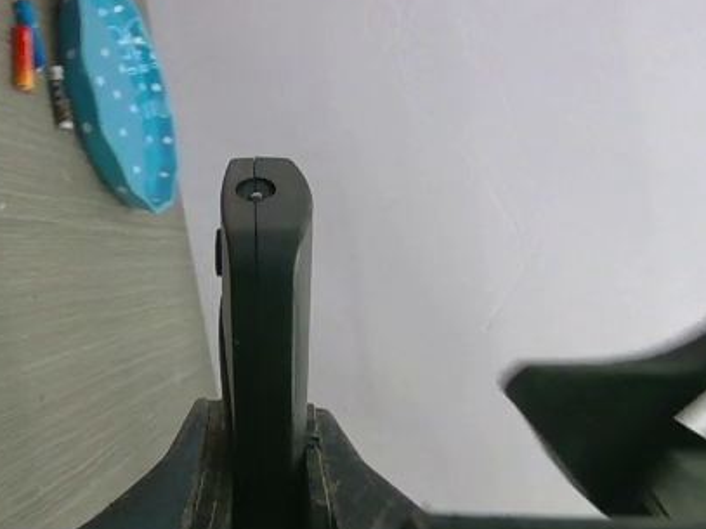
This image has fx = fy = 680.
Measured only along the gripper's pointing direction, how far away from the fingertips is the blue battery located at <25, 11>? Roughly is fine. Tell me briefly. Close to 352 mm.
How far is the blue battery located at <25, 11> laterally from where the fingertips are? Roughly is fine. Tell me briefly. Should be 157 mm to the left.
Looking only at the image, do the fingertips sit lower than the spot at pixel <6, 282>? Yes.
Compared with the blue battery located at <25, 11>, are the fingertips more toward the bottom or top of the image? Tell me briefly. The fingertips are closer to the bottom edge than the blue battery located at <25, 11>.
